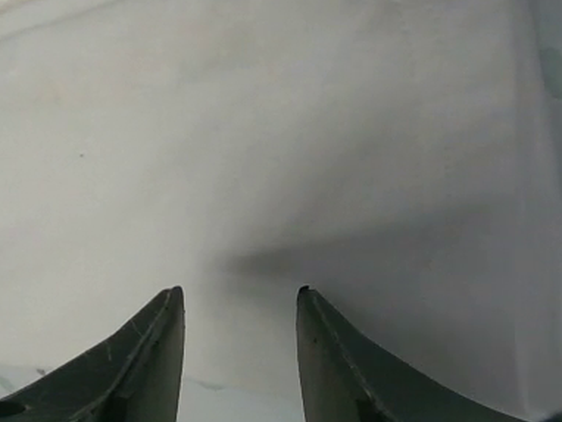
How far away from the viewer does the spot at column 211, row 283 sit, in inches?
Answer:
6.8
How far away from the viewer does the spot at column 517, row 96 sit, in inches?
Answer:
4.7
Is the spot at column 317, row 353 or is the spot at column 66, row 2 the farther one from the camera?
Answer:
spot at column 66, row 2
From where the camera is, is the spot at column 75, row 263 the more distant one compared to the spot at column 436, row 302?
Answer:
yes
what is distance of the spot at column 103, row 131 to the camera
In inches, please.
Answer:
6.6
